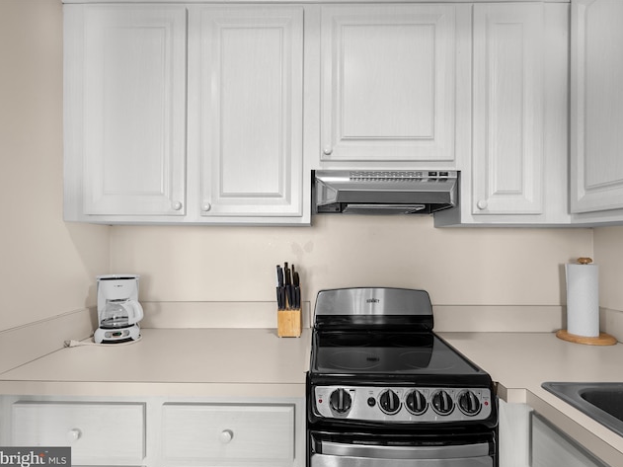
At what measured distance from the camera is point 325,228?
6.17ft

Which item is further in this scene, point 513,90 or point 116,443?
point 513,90

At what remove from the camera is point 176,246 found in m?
1.88

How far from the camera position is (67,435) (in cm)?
117

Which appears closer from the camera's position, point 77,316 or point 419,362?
point 419,362

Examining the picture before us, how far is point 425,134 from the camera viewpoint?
60.3 inches

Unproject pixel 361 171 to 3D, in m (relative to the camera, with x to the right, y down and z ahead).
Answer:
(0.21, -0.26, 1.53)

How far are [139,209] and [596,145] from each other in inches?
72.1

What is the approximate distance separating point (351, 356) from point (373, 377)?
23cm

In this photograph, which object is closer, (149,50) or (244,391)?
(244,391)

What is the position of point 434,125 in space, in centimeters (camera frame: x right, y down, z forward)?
(51, -45, 153)

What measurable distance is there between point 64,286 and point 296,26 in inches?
57.6

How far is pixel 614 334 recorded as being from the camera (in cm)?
166

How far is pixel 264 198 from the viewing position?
1544 millimetres

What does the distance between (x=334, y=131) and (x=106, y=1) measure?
1.10 m

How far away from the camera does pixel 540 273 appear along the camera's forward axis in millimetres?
1856

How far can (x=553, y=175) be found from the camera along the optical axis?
1.54 m

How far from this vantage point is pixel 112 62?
1543mm

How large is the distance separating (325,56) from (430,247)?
3.39 feet

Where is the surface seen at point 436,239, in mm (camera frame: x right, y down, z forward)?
(637, 30, 1871)

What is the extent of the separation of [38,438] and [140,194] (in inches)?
36.1
